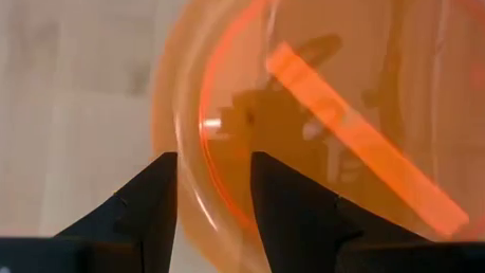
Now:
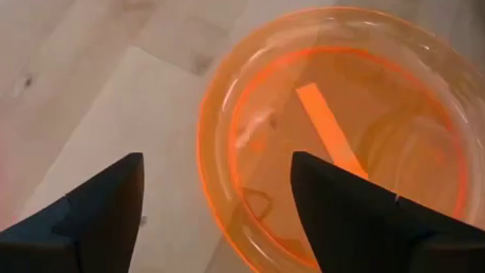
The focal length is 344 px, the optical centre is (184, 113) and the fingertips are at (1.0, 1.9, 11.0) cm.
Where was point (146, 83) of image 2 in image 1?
[87, 128]
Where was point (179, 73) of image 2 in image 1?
[118, 98]
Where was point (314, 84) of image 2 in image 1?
[285, 44]
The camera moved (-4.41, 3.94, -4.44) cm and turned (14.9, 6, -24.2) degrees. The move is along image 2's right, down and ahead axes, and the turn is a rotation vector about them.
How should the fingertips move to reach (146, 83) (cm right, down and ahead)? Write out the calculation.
Match in image 1: (87, 128)
Lens distortion: small
Corrected for the turn = (87, 128) rotated by (-14.9, -6, 24.2) degrees = (27, 167)
Shift in x = 27 - 146 = -119 px
Pixels from centre = 27 - 184 = -157 px
Depth = (focal length * move right - pixels from centre * move ahead) / shift = (344 * (-4.41) - (-157) * (-4.44)) / (-119) = (-1517.04 - 697.08) / (-119) = -2214.12 / (-119) = 18.6 cm
Right of the camera = (x - centre x) * depth / focal length = (146 - 184) * 18.6 / 344 = -2.1 cm
Down from the camera = (y - centre y) * depth / focal length = (83 - 113) * 18.6 / 344 = -1.6 cm
Offset = (right, down, depth) - fingertips = (-2.1, -1.6, 18.6) - (1.0, 1.9, 11.0) = (-3.1, -3.5, 7.6) cm
Between the fingers? no
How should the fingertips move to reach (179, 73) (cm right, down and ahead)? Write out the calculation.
Match in image 1: (118, 98)
Lens distortion: small
Corrected for the turn = (118, 98) rotated by (-14.9, -6, 24.2) degrees = (73, 152)
Shift in x = 73 - 179 = -106 px
Pixels from centre = 73 - 184 = -111 px
Depth = (focal length * move right - pixels from centre * move ahead) / shift = (344 * (-4.41) - (-111) * (-4.44)) / (-106) = (-1517.04 - 492.84) / (-106) = -2009.88 / (-106) = 19.0 cm
Right of the camera = (x - centre x) * depth / focal length = (179 - 184) * 19.0 / 344 = -0.3 cm
Down from the camera = (y - centre y) * depth / focal length = (73 - 113) * 19.0 / 344 = -2.2 cm
Offset = (right, down, depth) - fingertips = (-0.3, -2.2, 19.0) - (1.0, 1.9, 11.0) = (-1.3, -4.1, 8.0) cm
Between the fingers? no
